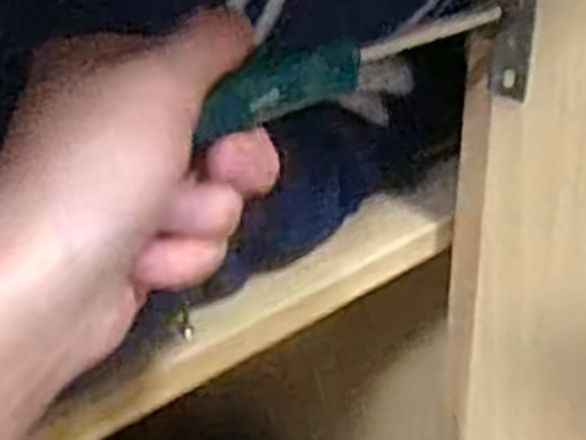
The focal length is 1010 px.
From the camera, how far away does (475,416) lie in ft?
1.684

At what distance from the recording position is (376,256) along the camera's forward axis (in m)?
0.484

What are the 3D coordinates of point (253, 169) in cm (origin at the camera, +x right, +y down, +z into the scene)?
(-1.2, -1.6, 31.1)

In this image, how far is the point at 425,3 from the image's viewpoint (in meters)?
0.436

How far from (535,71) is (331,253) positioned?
128 millimetres

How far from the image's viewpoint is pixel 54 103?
0.918 feet

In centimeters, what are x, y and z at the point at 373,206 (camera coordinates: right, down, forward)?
(4.0, -0.7, 50.6)

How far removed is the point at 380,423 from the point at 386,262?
1.538ft

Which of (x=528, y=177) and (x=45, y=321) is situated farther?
(x=528, y=177)

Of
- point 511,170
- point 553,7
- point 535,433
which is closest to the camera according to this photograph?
point 553,7

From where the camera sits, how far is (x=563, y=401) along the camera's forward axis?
0.477 meters

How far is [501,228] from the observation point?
458 mm

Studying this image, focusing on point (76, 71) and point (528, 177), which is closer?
point (76, 71)

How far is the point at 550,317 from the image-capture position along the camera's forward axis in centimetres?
46.1

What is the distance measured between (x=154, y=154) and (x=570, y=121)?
0.702 feet

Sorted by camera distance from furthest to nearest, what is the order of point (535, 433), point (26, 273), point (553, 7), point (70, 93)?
point (535, 433) → point (553, 7) → point (70, 93) → point (26, 273)

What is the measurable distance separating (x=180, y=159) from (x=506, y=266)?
0.755ft

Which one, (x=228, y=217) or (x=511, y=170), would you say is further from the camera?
(x=511, y=170)

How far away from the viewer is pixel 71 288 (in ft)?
0.848

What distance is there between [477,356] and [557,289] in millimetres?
63

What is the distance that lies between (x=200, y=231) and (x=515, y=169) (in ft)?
0.628

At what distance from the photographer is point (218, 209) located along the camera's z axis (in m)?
0.302

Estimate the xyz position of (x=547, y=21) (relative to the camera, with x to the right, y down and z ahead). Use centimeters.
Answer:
(10.3, -8.1, 40.6)
